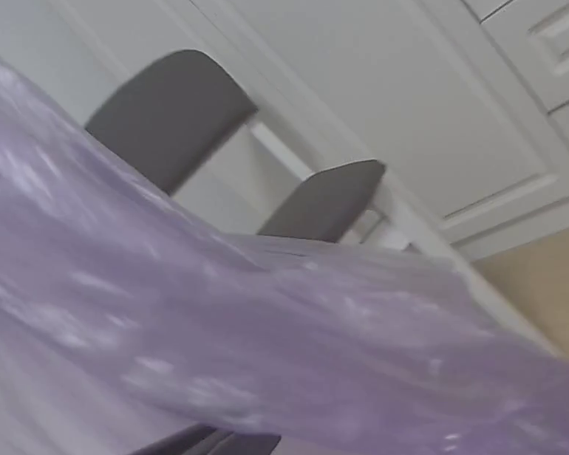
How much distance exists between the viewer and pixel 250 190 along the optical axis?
107.4cm

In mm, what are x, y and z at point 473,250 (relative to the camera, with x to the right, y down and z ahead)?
(426, 57, 805)

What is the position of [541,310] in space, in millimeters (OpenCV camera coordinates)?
(441, 157, 563)

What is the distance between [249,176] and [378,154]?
1.285 feet

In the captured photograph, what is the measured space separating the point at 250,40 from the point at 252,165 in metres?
0.335

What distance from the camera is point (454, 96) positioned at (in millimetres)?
565

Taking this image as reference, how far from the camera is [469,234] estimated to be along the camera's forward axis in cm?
76.6

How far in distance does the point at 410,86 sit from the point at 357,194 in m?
0.346

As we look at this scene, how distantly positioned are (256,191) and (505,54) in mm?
730

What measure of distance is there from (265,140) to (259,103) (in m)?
0.145

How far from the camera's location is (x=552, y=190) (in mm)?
574

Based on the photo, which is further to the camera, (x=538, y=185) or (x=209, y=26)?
(x=209, y=26)

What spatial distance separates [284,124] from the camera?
0.831 m

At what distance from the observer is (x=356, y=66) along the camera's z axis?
635 mm

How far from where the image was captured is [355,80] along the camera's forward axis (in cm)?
65.6

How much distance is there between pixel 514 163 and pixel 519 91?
0.474 ft

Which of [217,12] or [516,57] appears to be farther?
[217,12]

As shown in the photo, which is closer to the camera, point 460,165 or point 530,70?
point 530,70

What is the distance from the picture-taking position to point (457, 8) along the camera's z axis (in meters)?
0.467

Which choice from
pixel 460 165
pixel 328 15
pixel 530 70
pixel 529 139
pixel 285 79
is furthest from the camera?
pixel 285 79

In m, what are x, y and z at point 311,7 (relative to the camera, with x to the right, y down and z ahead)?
(0.023, -0.366, 0.603)

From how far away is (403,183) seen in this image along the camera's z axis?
769mm

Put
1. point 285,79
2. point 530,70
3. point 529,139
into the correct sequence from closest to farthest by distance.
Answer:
1. point 530,70
2. point 529,139
3. point 285,79
